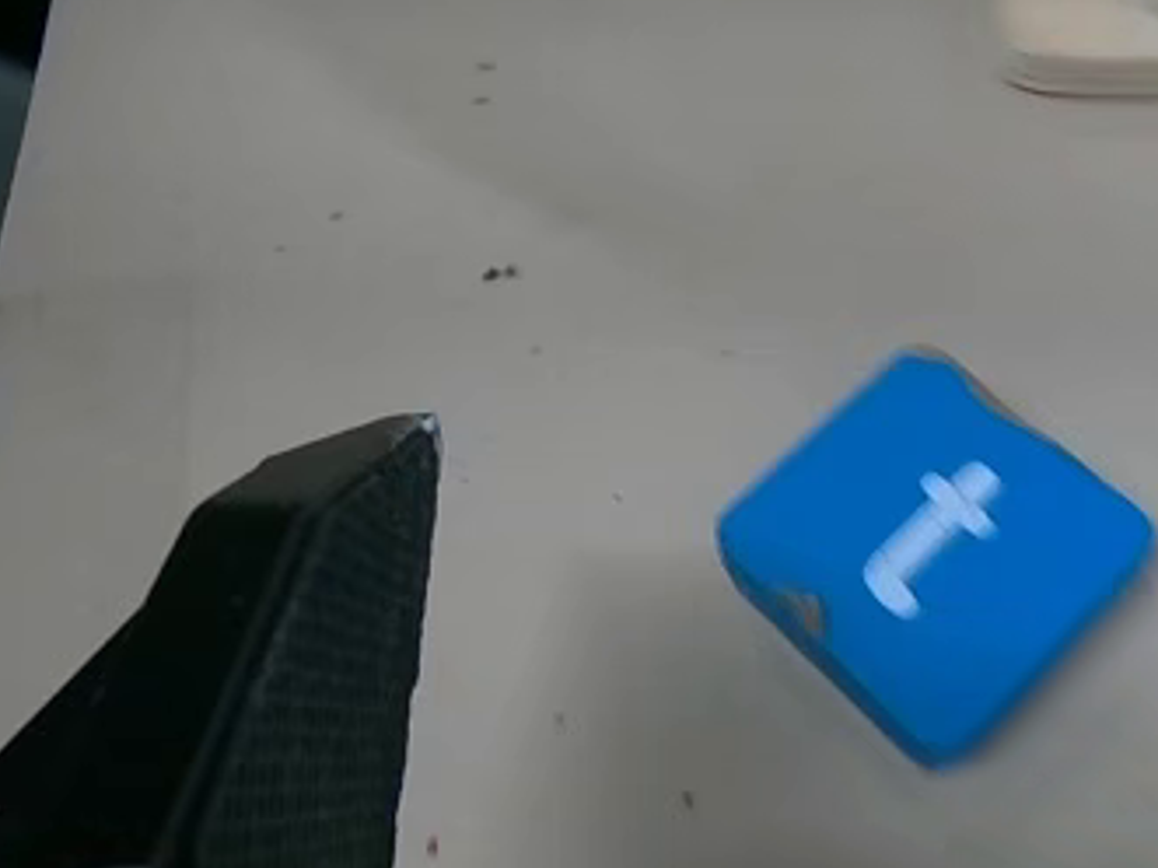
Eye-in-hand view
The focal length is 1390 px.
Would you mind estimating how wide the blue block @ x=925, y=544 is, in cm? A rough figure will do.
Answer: 3 cm
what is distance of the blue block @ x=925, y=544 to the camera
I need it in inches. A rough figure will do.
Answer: 5 in
